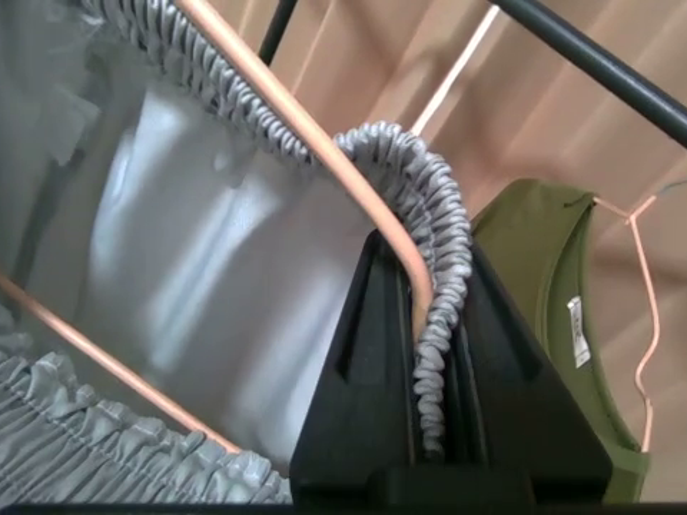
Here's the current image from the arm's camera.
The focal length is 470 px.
<question>is the camera less than 27 cm away from the point at (656, 305)
[A] Yes
[B] No</question>
<answer>B</answer>
<question>Estimate the camera's range to the point at (390, 158).
[A] 12.4 cm
[B] 7.2 cm
[C] 4.2 cm</question>
<answer>A</answer>
<question>Which has the larger depth value, the point at (624, 49) or the point at (405, 150)?
[A] the point at (624, 49)
[B] the point at (405, 150)</question>
<answer>A</answer>
